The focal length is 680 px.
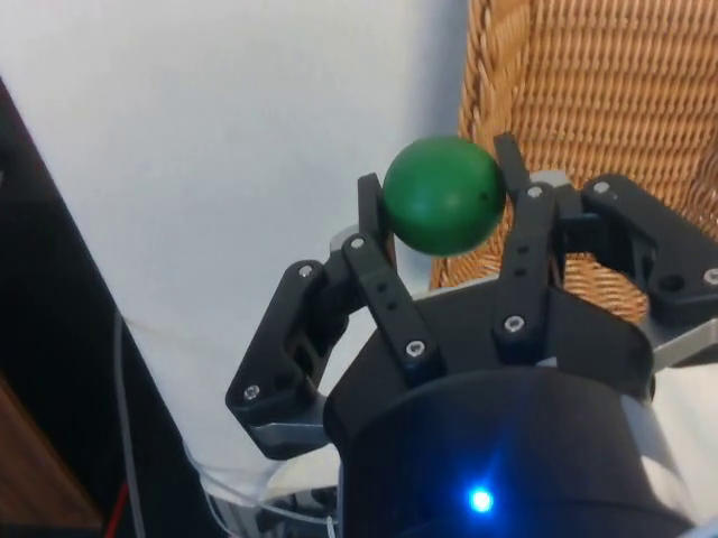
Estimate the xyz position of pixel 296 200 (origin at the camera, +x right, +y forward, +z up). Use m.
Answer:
(-0.047, 0.494, 0.059)

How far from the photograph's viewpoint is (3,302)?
1270 mm

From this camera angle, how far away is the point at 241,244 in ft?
1.741

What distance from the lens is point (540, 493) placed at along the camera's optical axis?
101mm

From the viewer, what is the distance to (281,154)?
46.7 cm

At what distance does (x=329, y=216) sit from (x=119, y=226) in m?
0.166

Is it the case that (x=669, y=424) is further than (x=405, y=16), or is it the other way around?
(x=669, y=424)

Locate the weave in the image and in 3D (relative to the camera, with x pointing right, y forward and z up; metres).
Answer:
(594, 100), at (0.136, 0.403, 0.106)

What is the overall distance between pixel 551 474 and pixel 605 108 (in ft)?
1.146

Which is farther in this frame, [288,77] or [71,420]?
[71,420]

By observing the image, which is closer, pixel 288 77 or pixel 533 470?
pixel 533 470

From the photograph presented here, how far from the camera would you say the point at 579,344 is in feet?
0.440

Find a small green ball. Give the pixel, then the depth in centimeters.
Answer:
[442,194], 19.4 centimeters

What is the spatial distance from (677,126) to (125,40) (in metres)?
0.338

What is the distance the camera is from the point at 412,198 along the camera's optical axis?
197 mm

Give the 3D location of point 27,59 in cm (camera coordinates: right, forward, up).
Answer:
(-21.1, 43.5, 14.0)

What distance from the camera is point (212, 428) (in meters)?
0.728

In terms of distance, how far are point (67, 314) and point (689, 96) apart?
3.933ft

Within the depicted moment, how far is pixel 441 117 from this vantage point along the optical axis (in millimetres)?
434
